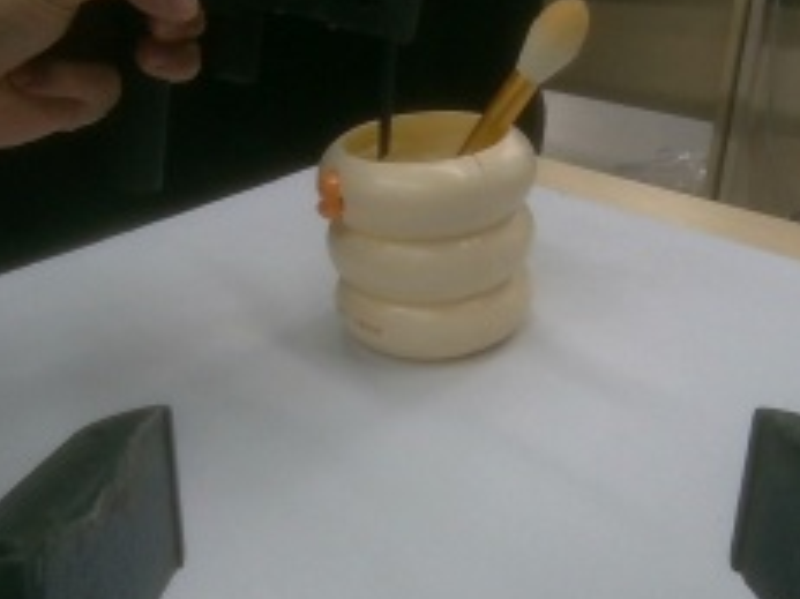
Looking at the picture, what's the actual width of the cup at pixel (431, 230)?
Answer: 9.6 centimeters
Depth of the makeup brush at pixel (559, 29) from the viewer?
Answer: 31.6 centimeters
